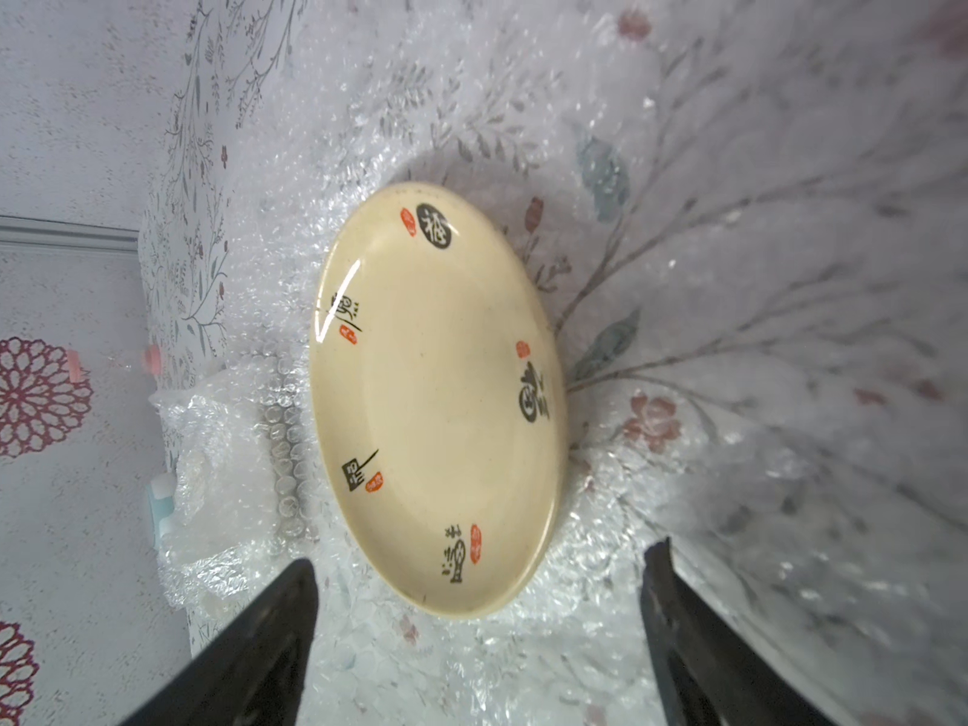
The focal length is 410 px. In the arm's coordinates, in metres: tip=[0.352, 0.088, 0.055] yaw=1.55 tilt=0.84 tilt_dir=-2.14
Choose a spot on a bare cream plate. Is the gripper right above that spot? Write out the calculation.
Bare cream plate: at (438, 403)
Spot straight below the gripper: (581, 522)
Offset right in the picture ≈ -0.067 m
Offset up in the picture ≈ 0.027 m
Picture right, in the arm's axes = (cos(yaw), sin(yaw)) = (cos(1.55), sin(1.55)) = (0.021, 1.000)
Picture up, in the arm's axes = (-sin(yaw), cos(yaw)) = (-1.000, 0.021)
Move = offset right · picture right + offset up · picture up = -0.067 · (0.021, 1.000) + 0.027 · (-1.000, 0.021) = (-0.028, -0.066) m
Target = tip + move = (0.352, 0.088) + (-0.028, -0.066) = (0.324, 0.022) m
Distance to move = √((-0.028)² + (-0.066)²) = 0.072 m
Lined up (within 0.02 m)? 0.072 ≥ 0.02, so no
